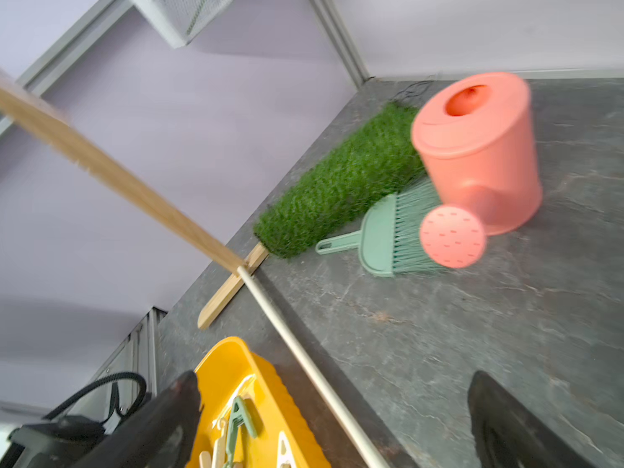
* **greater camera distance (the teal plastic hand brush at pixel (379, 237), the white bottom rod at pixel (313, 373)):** The teal plastic hand brush.
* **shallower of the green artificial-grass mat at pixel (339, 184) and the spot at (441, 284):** The spot at (441, 284).
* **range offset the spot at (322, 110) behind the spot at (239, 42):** 118 mm.
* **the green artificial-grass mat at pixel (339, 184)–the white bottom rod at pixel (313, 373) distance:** 235 mm.
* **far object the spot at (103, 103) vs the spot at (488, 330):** The spot at (103, 103).
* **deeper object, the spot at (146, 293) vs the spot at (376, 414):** The spot at (146, 293).
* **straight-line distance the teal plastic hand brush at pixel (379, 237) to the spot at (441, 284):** 102 mm.
